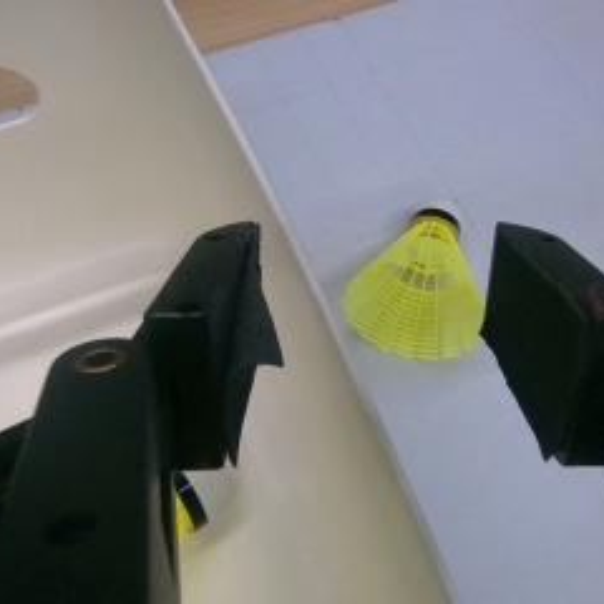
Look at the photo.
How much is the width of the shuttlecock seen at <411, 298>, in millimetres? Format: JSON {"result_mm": 60}
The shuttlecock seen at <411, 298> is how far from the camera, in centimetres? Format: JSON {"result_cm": 25.7}
